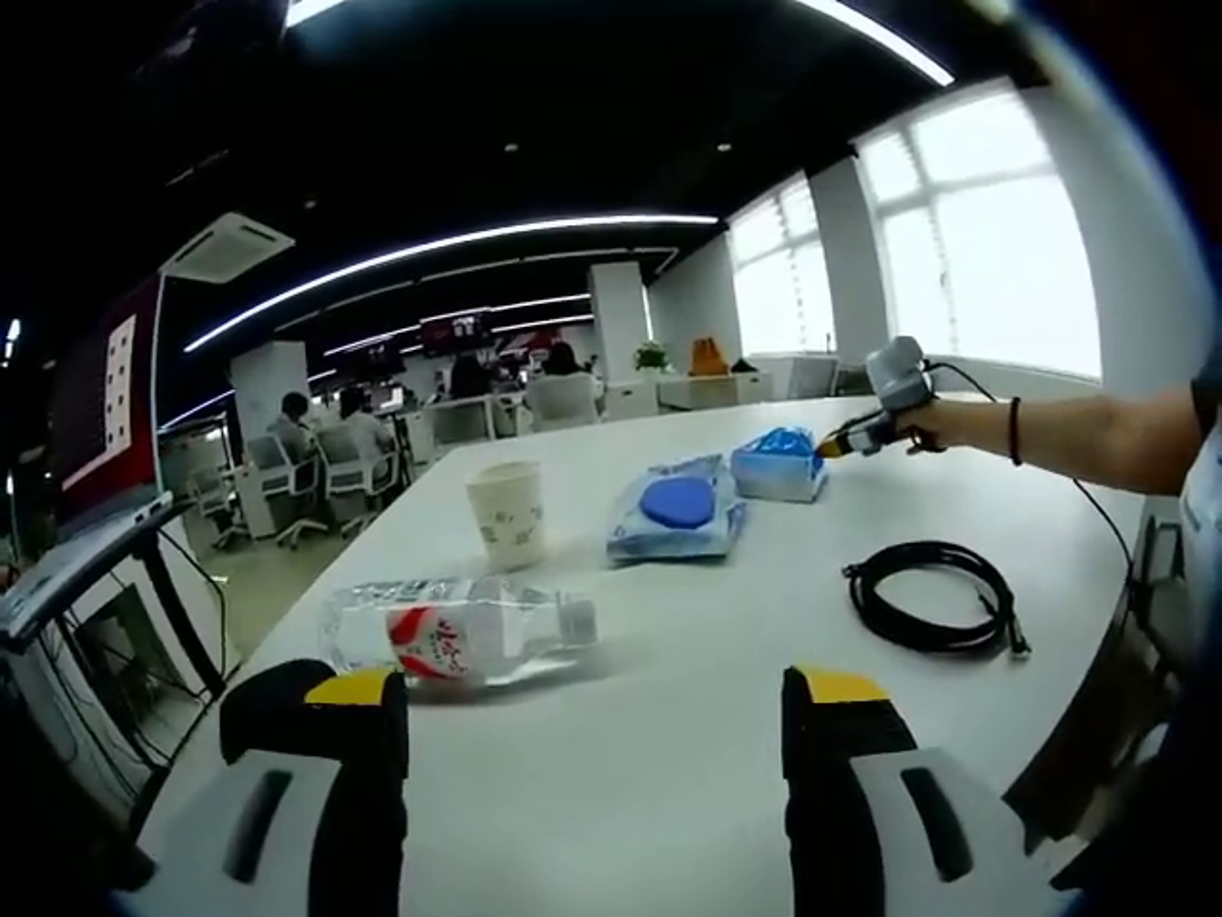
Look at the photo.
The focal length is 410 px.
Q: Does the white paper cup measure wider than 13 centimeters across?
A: No.
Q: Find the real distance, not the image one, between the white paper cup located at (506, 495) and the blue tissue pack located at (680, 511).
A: 17 centimeters.
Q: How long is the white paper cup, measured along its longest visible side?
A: 10 centimeters.
